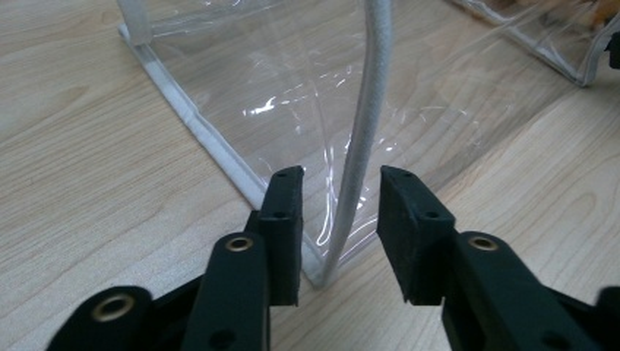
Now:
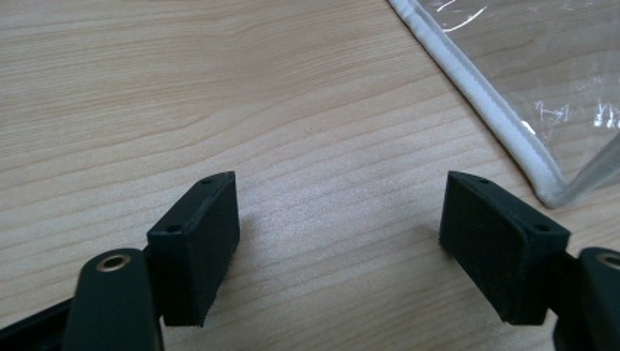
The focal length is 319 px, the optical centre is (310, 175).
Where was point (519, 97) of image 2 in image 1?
hidden
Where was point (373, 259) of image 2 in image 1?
out of view
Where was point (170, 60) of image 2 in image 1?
out of view
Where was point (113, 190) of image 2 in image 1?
out of view
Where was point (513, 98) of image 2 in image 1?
hidden
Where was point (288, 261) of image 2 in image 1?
out of view
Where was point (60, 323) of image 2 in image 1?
on the gripper
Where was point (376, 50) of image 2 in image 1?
out of view
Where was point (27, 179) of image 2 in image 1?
out of view
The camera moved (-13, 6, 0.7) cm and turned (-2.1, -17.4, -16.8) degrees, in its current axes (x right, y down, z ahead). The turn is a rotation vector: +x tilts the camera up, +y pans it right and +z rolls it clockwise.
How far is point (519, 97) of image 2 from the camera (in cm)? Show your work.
Match in image 1: hidden, so can't triangulate
Depth by eye ≈ 13.8 cm
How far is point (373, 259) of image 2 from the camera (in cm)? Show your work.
Match in image 1: out of view, so can't triangulate
Depth by eye ≈ 10.4 cm
